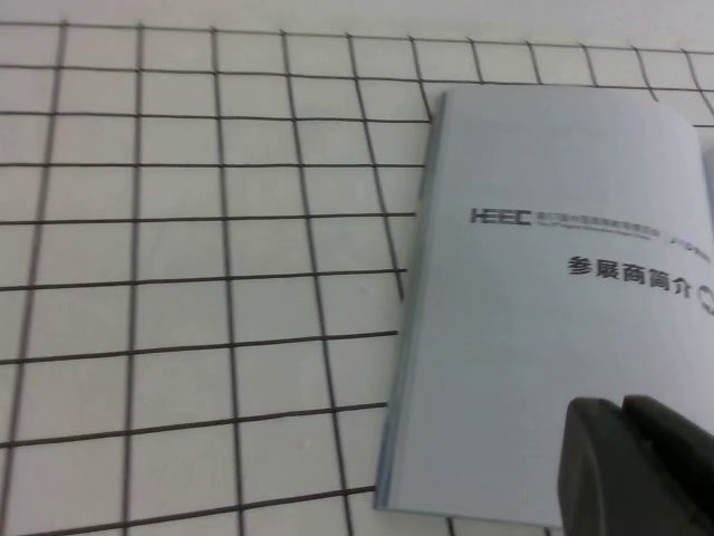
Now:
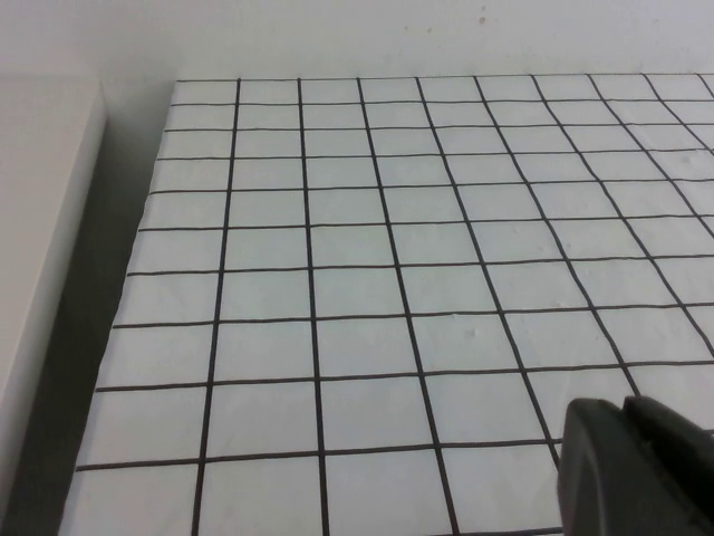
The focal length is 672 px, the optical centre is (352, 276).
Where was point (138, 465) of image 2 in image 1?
out of view
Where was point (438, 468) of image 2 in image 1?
out of view
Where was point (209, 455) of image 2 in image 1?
out of view
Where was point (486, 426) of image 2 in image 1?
out of view
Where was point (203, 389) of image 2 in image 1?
out of view
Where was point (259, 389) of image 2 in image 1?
out of view
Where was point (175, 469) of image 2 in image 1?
out of view
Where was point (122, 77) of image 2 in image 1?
out of view
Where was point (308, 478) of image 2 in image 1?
out of view
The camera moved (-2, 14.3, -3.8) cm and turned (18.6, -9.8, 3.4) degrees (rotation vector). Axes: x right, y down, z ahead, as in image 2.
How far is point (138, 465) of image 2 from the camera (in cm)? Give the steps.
Match in image 1: out of view, so can't triangulate
Estimated depth: about 26.2 cm
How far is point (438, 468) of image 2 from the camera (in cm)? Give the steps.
Match in image 1: out of view, so can't triangulate
Estimated depth: about 26.8 cm
